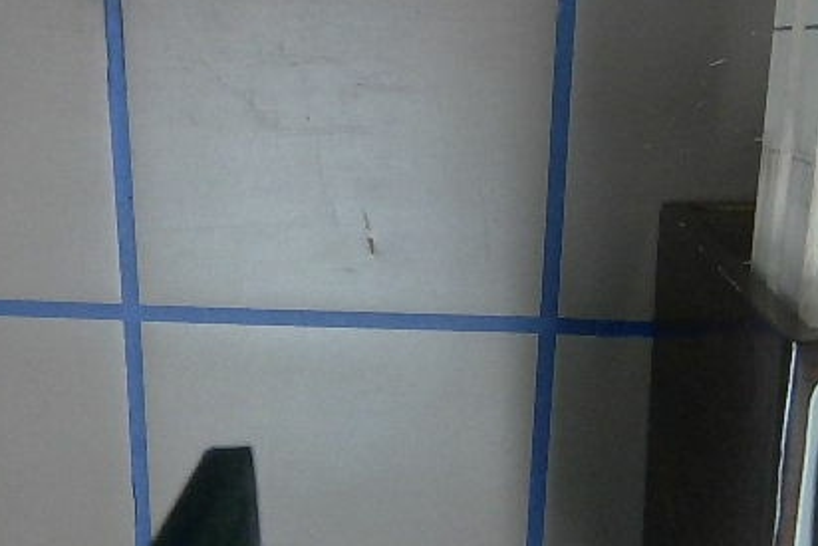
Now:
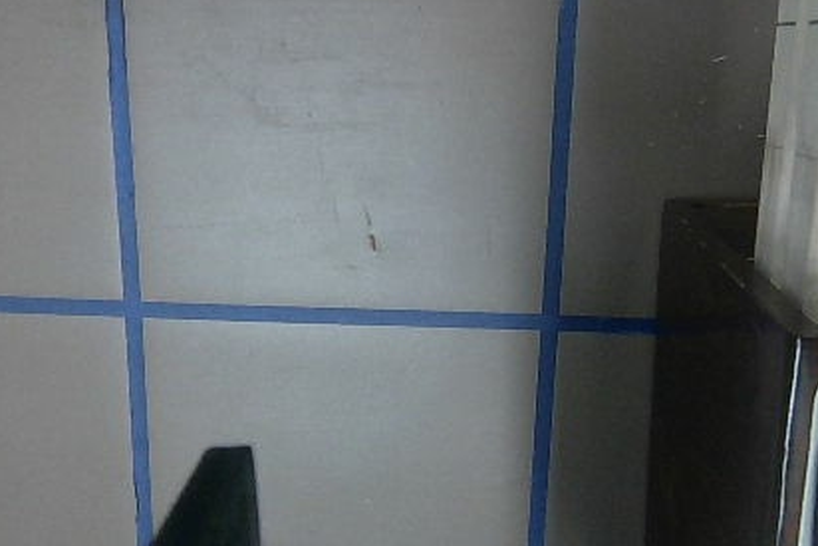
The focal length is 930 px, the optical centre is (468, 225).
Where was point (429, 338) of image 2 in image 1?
[427, 341]
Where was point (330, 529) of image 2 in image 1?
[328, 532]
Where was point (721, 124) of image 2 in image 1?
[719, 127]
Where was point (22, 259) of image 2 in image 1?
[21, 262]
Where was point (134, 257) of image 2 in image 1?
[132, 260]
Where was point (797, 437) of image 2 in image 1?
[792, 441]
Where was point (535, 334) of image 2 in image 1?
[533, 337]
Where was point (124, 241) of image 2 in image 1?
[122, 244]
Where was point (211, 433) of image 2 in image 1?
[210, 436]
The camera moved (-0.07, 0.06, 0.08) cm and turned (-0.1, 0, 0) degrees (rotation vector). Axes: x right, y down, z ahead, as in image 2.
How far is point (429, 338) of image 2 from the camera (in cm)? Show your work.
In image 1: (427, 341)
Lens distortion: small
Corrected for the turn = (427, 341) rotated by (0.1, 0, 0) degrees = (427, 339)
Disparity in x = 427 − 429 = -2 px, too small to triangulate
Depth ≈ 53.5 cm
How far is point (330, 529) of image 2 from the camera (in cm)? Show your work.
In image 1: (328, 532)
Lens distortion: small
Corrected for the turn = (328, 532) rotated by (0.1, 0, 0) degrees = (328, 530)
Disparity in x = 328 − 330 = -2 px, too small to triangulate
Depth ≈ 56.6 cm
